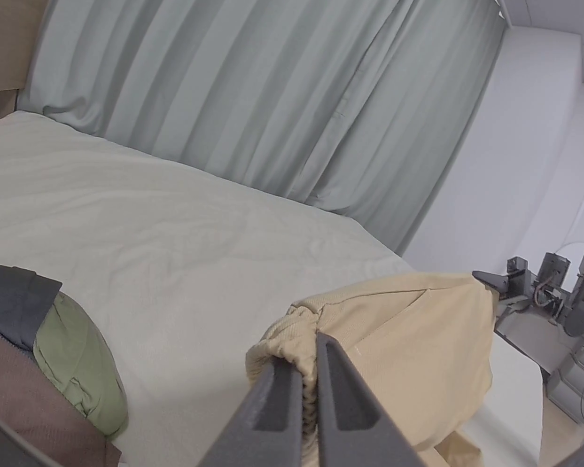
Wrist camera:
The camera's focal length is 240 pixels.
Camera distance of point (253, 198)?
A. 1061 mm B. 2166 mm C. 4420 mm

A

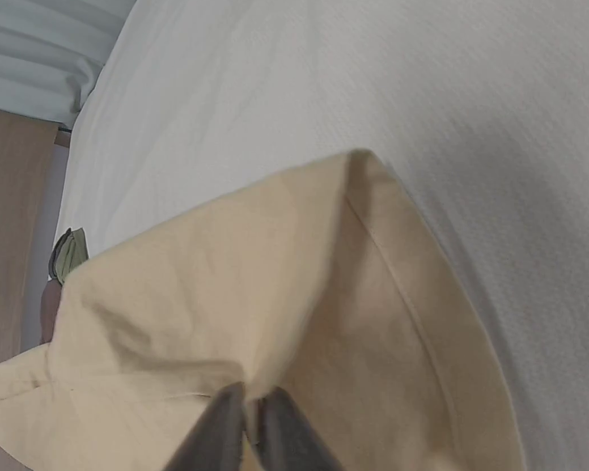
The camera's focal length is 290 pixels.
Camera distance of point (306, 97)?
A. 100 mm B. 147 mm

B

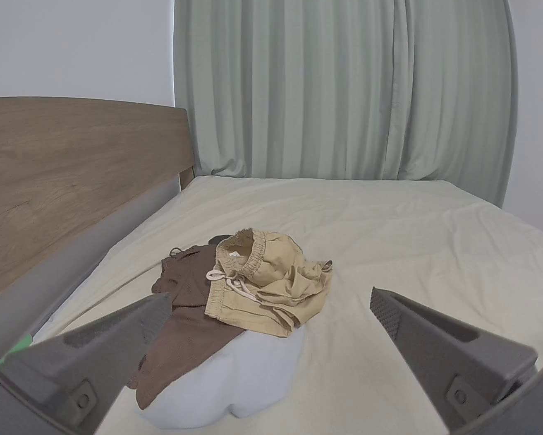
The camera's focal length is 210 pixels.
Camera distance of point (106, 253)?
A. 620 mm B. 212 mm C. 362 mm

A

